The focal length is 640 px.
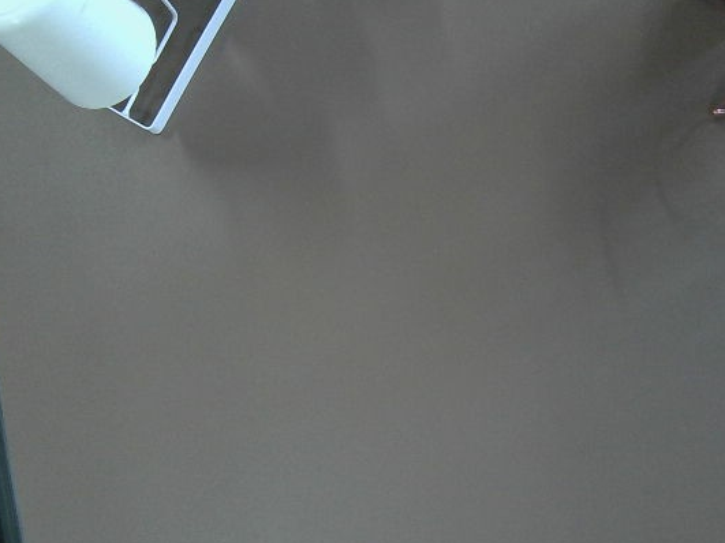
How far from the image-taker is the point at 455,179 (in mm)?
449

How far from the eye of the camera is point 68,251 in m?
0.496

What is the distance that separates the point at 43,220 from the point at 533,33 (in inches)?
15.49

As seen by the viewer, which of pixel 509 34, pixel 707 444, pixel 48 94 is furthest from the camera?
pixel 48 94

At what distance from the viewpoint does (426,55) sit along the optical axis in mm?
457

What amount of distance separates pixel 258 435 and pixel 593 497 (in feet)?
0.777

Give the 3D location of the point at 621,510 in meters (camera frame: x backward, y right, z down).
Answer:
(-0.418, 0.174, 0.160)

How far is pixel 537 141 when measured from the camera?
1.446ft

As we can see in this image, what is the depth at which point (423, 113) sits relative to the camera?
1.494 feet

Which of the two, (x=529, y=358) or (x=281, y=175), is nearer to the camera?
(x=529, y=358)

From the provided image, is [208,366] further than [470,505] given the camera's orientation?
Yes

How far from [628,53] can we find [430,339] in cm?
23.9

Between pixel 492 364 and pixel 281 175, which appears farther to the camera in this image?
pixel 281 175

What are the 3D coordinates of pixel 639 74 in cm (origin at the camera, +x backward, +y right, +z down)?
(-43.2, 19.0, -13.5)

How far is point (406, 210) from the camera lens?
454 millimetres

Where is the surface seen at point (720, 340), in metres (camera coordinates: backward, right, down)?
(-0.413, 0.237, 0.046)

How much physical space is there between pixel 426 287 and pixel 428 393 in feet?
0.246

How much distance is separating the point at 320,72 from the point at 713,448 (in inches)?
14.80

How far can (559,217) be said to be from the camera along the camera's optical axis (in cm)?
43.6

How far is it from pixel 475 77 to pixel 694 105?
5.84 inches

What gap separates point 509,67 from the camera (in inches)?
17.59

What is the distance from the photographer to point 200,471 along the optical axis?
0.469m

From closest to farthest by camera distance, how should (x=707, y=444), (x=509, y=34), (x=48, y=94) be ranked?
(x=707, y=444) → (x=509, y=34) → (x=48, y=94)
